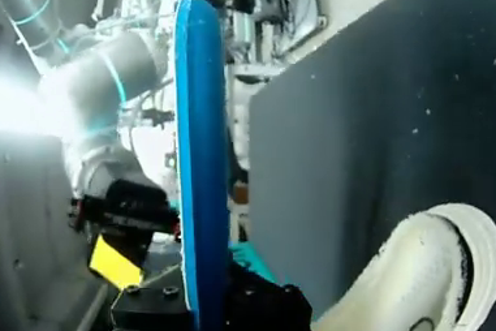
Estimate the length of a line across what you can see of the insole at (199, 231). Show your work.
Real size ≈ 1.3 cm
Opposite edges: (183, 232), (228, 231)
Size in the image = √((228 − 183)² + (232 − 231)²) = 45 px
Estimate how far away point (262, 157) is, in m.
0.58
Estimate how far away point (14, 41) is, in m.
2.55
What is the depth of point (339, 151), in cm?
27.0
